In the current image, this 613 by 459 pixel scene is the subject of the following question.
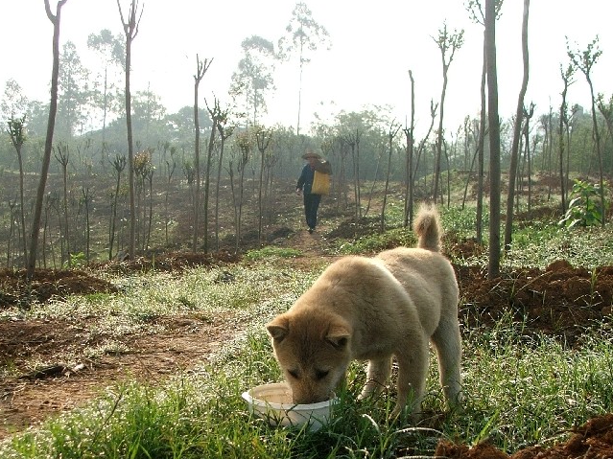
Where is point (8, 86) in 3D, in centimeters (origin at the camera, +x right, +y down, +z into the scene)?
(-1147, -551, 1950)

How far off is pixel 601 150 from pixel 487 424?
26.4 m

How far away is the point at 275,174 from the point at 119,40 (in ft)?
59.2

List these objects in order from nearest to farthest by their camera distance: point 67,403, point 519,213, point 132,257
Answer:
point 67,403
point 132,257
point 519,213

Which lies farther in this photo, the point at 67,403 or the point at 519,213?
the point at 519,213

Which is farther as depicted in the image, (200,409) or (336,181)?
(336,181)

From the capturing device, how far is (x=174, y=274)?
13.0 metres

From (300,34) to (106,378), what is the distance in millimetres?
17227

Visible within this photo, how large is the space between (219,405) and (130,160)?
11522 millimetres

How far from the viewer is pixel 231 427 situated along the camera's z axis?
120 inches

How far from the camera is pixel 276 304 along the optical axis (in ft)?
26.8

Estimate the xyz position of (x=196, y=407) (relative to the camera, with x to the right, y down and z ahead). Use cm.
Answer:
(-71, 114, 333)

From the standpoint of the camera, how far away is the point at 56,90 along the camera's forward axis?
9.72 metres

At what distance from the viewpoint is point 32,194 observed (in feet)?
96.5

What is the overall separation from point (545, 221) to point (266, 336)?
499 inches

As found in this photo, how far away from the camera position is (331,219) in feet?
84.3

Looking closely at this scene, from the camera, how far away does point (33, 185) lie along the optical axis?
3078cm

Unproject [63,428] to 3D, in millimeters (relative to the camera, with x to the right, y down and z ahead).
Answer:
(-1271, 1046, 2668)

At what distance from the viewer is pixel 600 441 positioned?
293 centimetres

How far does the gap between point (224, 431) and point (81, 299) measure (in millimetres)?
7302

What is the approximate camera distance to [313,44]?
63.7 feet

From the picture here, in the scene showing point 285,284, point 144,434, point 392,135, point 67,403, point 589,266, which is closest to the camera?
point 144,434

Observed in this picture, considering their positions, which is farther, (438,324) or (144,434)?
(438,324)
